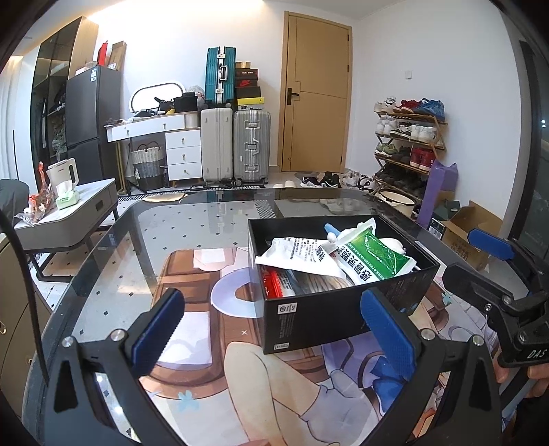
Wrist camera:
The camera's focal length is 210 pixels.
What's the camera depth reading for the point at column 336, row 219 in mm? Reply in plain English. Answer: Depth: 246 mm.
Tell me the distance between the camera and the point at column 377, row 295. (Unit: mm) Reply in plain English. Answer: About 96 mm from the camera.
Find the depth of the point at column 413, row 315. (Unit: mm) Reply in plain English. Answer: I'd estimate 193 mm.
